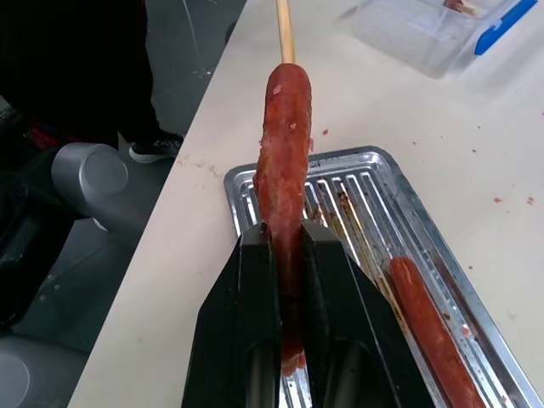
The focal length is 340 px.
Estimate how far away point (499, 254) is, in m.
0.232
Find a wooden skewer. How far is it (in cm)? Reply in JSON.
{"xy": [284, 16], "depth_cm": 13.2}
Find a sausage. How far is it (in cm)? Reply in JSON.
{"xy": [431, 333], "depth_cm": 18.8}
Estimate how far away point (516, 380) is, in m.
0.183
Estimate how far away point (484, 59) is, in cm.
36.9
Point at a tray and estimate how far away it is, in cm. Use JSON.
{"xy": [359, 195], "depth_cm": 25.1}
